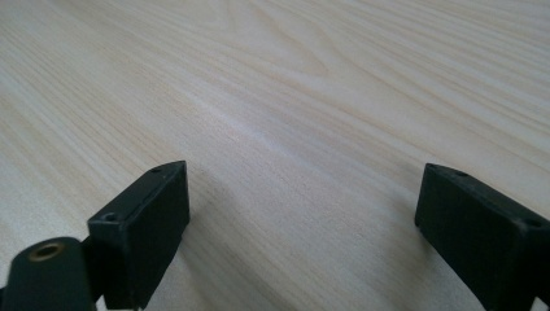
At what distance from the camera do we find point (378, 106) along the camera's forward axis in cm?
12.8

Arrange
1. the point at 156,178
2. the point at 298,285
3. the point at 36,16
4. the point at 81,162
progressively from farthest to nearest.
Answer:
the point at 36,16 > the point at 81,162 > the point at 298,285 > the point at 156,178

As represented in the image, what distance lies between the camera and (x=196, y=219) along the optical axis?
103 mm

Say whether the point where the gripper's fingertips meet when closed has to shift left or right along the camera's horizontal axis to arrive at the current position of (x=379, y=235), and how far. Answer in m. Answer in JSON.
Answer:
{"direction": "right", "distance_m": 0.029}

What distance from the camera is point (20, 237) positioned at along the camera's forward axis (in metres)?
0.10

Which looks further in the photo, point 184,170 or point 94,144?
point 94,144

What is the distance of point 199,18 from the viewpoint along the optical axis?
6.19 inches

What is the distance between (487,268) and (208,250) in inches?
3.13

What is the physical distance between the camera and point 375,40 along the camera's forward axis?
14.8cm

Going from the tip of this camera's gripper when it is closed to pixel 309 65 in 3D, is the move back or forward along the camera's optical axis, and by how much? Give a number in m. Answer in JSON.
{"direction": "forward", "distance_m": 0.028}

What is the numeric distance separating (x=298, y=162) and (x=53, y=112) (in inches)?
4.44

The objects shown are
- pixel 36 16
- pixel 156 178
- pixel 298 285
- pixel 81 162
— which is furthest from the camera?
pixel 36 16

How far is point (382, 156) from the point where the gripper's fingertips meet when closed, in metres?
0.04

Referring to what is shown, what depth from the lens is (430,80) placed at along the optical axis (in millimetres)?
135

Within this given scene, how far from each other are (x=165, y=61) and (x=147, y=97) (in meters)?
0.02

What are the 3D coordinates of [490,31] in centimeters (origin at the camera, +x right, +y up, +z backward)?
(11.7, 6.7, -15.2)

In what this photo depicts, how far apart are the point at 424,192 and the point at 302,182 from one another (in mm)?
43

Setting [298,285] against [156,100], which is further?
[156,100]

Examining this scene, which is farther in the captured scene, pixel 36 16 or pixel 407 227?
pixel 36 16

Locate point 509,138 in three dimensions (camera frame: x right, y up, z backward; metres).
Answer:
(0.100, 0.007, -0.119)

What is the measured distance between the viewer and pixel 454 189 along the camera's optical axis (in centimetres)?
7.3

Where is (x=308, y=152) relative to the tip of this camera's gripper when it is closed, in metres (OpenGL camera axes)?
(0.005, 0.008, -0.004)

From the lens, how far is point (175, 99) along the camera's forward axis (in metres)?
0.13

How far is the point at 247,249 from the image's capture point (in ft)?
0.32

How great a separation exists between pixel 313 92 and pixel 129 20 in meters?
0.11

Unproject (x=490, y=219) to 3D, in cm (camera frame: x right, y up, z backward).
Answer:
(4.8, -1.4, -6.1)
